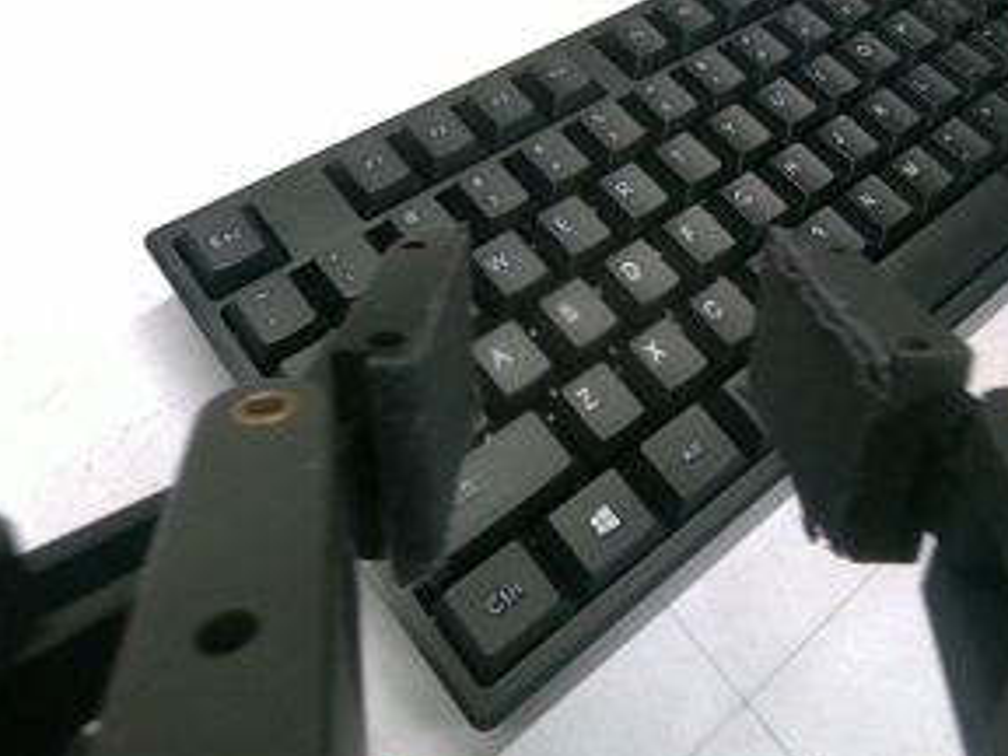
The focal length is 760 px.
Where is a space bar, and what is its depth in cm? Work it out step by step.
Pixel: (978, 229)
Opposite edges: (942, 214), (985, 265)
Span in pixels = √((985 − 942)² + (265 − 214)²) = 67 px
True span ≈ 1.7 cm
Distance = focal length × true span ÷ span in pixels = 760 × 1.7 ÷ 67 = 19.3 cm
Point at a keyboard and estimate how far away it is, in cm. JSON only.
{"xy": [901, 99], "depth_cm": 21.7}
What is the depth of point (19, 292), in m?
0.175
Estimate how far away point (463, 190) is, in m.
0.178
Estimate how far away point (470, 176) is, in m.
0.181
